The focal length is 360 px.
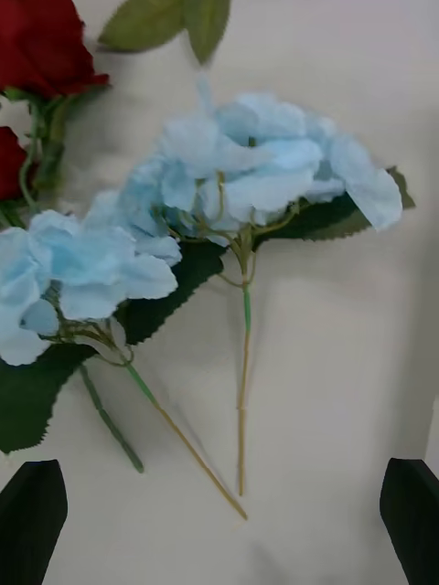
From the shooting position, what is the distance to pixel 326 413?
0.870ft

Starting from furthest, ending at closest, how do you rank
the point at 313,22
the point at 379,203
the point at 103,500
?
the point at 103,500
the point at 313,22
the point at 379,203

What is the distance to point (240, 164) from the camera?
0.197 metres

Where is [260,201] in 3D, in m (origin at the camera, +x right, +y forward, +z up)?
(0.025, 0.197, 0.051)

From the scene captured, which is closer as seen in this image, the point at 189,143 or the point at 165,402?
the point at 189,143

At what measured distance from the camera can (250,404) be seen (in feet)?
0.916

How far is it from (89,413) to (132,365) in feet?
0.215

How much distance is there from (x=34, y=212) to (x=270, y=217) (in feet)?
0.613

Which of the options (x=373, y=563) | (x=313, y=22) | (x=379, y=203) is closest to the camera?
(x=379, y=203)

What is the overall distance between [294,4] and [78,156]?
0.627 ft

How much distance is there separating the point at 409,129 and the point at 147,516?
1.203 ft

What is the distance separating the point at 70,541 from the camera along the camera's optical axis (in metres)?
0.342

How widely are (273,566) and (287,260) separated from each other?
9.83 inches

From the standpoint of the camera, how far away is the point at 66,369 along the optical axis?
0.231 meters

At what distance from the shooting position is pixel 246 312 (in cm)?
27.1

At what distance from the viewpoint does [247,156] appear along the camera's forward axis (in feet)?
0.641

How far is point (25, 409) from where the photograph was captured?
0.720 feet

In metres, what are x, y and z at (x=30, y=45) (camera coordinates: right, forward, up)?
(-0.112, 0.217, 0.152)

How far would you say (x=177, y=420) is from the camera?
297 millimetres

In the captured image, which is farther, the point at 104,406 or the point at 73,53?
the point at 104,406

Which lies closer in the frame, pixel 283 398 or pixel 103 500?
pixel 283 398

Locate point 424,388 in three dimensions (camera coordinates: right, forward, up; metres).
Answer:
(0.145, 0.246, -0.065)

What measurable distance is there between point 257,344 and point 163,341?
0.251 feet
